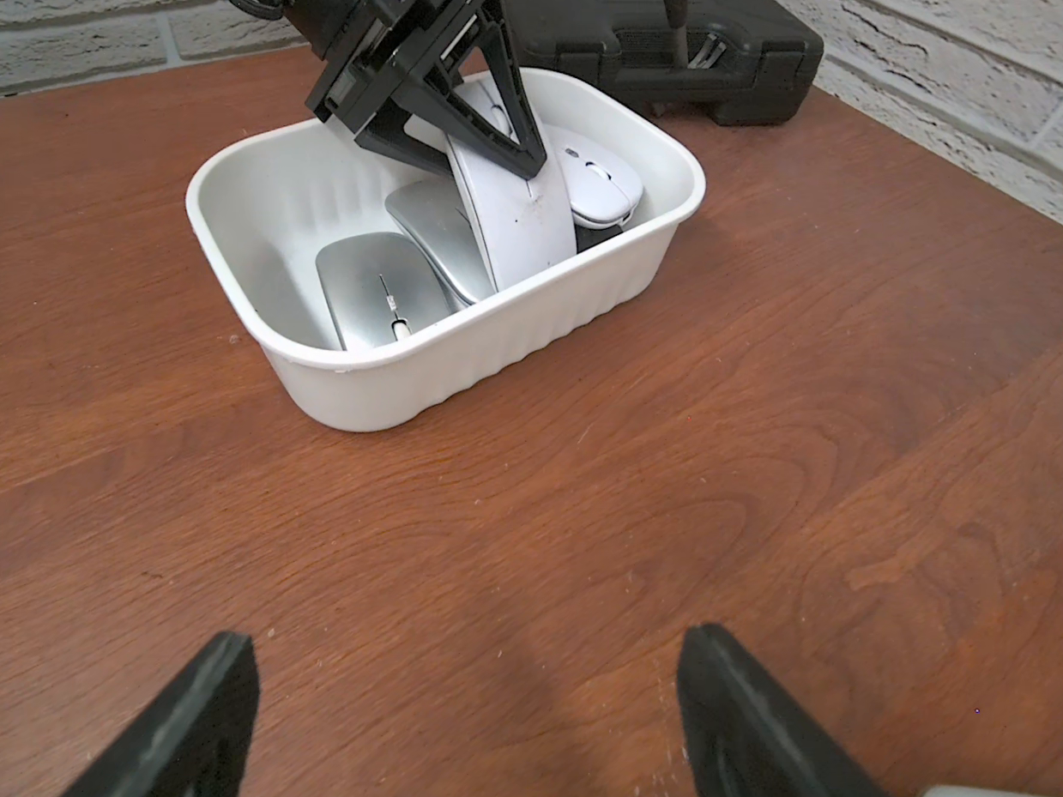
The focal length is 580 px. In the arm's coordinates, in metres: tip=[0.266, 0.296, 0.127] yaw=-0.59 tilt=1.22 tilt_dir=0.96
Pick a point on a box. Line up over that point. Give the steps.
Box: pixel (478, 355)
Where the gripper would land: (450, 783)
Error right in the picture ~ 0.006 m
Error up in the picture ~ 0.141 m
Picture right, in the arm's axes = (cos(yaw), sin(yaw)) = (cos(-0.59), sin(-0.59)) = (0.831, -0.556)
Picture up, in the arm's axes = (-sin(yaw), cos(yaw)) = (0.556, 0.831)
Move = error right * picture right + error up * picture up = 0.006 * (0.831, -0.556) + 0.141 * (0.556, 0.831) = (0.083, 0.114) m
Target = tip + move = (0.266, 0.296) + (0.083, 0.114) = (0.349, 0.410) m
Length of the move = sqrt(0.083**2 + 0.114**2) = 0.141 m
Lined up to begin with (within 0.02 m)? 0.141 >= 0.02, so no
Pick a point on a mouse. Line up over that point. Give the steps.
Mouse: pixel (524, 222)
Where the gripper would land: (450, 783)
Error right in the picture ~ 0.027 m
Error up in the picture ~ 0.207 m
Picture right, in the arm's axes = (cos(yaw), sin(yaw)) = (cos(-0.59), sin(-0.59)) = (0.831, -0.556)
Picture up, in the arm's axes = (-sin(yaw), cos(yaw)) = (0.556, 0.831)
Move = error right * picture right + error up * picture up = 0.027 * (0.831, -0.556) + 0.207 * (0.556, 0.831) = (0.138, 0.157) m
Target = tip + move = (0.266, 0.296) + (0.138, 0.157) = (0.404, 0.453) m
Length of the move = sqrt(0.138**2 + 0.157**2) = 0.209 m
Lined up to begin with (within 0.02 m)? 0.209 >= 0.02, so no
